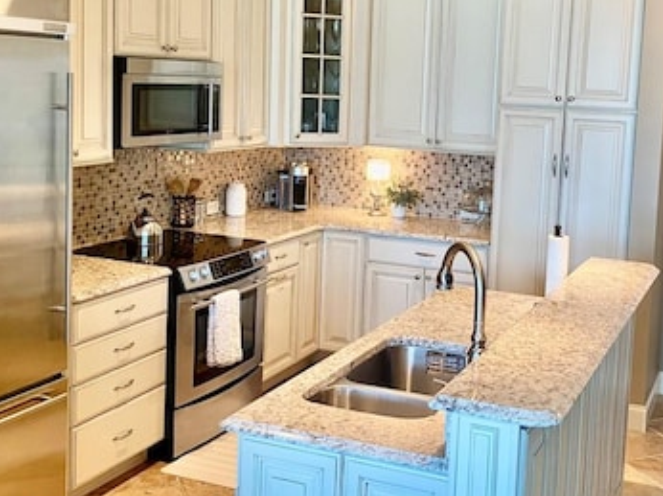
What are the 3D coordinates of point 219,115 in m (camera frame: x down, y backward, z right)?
(-0.70, -4.56, -0.58)

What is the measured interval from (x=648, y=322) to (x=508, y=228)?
34.6 inches

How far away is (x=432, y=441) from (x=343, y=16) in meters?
3.54

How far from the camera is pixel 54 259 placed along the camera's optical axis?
3.22 m

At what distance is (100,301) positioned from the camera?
11.6 ft

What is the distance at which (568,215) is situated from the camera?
175 inches

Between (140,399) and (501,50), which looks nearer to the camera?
(140,399)

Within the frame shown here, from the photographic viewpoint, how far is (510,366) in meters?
2.05

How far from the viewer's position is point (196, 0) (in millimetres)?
4307

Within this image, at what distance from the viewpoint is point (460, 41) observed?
4915 millimetres

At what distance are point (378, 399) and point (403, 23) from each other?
10.3ft

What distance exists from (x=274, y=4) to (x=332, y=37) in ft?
1.31

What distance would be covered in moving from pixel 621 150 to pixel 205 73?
214 centimetres

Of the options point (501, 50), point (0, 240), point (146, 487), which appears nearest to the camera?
point (0, 240)

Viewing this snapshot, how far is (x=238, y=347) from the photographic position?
14.0 feet

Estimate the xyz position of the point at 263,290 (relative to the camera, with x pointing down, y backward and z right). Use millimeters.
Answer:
(210, -4489, -339)

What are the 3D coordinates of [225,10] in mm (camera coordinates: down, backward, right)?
(-1255, -4545, -558)

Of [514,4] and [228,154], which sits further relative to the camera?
[228,154]

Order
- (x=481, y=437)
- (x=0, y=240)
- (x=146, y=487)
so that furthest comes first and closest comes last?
(x=146, y=487) → (x=0, y=240) → (x=481, y=437)

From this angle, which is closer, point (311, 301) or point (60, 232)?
point (60, 232)

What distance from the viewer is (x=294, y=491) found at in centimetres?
217

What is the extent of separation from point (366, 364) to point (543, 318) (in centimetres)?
57

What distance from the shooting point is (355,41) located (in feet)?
16.9
